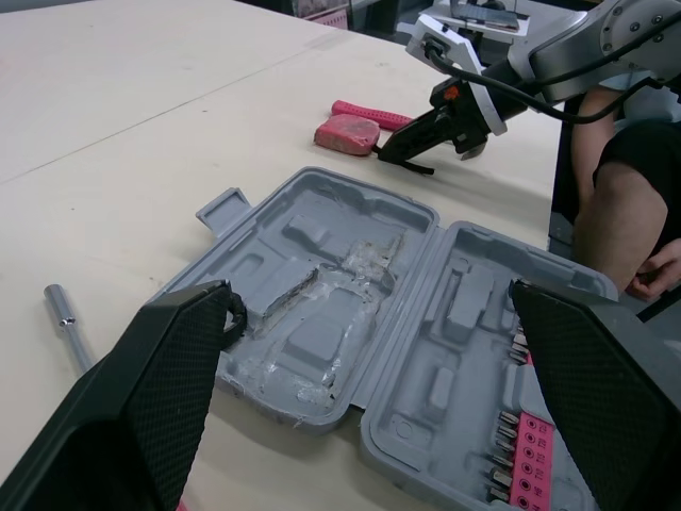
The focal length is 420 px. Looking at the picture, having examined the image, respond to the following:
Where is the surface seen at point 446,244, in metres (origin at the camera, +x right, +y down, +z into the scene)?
(0.077, -0.011, 0.299)

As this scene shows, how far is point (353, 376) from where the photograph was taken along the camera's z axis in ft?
0.704

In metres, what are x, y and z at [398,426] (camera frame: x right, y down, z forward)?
(0.029, 0.080, 0.203)

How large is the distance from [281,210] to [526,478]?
0.229 meters

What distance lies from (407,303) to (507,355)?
0.214 ft

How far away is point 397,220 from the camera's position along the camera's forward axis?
33.2cm

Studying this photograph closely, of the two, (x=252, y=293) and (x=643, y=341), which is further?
(x=252, y=293)

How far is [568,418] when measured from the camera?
78 mm

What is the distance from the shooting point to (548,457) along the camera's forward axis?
0.191m

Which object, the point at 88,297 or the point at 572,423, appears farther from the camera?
the point at 88,297

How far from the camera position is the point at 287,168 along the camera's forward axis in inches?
15.44

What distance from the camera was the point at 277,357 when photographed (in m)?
0.227

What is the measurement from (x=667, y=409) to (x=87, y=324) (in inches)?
10.25

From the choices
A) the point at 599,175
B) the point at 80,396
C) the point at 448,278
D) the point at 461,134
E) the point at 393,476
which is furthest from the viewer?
the point at 599,175

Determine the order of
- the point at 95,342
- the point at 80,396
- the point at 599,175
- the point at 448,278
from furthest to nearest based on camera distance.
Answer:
1. the point at 599,175
2. the point at 448,278
3. the point at 95,342
4. the point at 80,396

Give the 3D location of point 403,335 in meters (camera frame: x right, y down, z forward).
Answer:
(0.037, 0.042, 0.235)

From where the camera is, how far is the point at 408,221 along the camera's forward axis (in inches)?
13.06

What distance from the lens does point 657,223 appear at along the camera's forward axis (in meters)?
0.648

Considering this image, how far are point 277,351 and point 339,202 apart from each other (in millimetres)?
153

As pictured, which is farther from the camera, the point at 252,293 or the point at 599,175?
the point at 599,175

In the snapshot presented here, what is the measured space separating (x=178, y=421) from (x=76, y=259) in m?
0.249

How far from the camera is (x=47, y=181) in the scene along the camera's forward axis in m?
0.334

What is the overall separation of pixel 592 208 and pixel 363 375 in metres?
0.703
